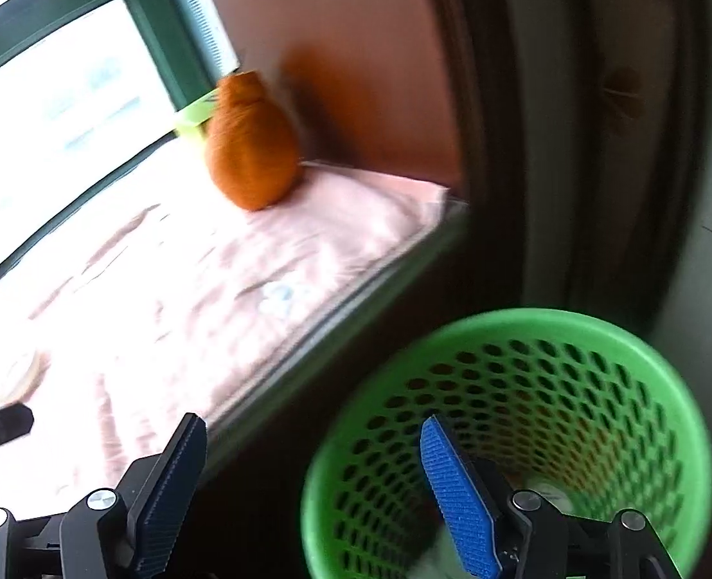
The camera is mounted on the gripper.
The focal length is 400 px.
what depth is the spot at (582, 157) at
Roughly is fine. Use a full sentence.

Along the camera's viewing axis, the spot at (582, 157) is 20 in out.

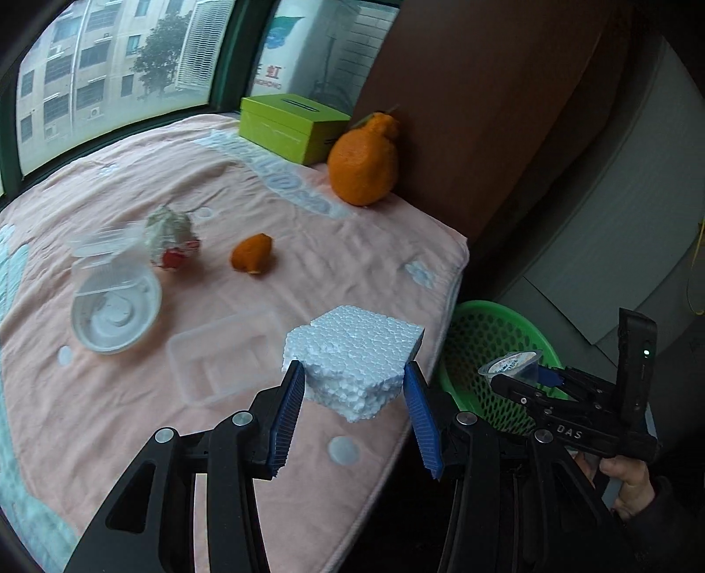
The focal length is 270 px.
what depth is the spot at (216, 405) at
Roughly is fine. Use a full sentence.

Along the camera's viewing axis, the spot at (216, 405) is 7 in out.

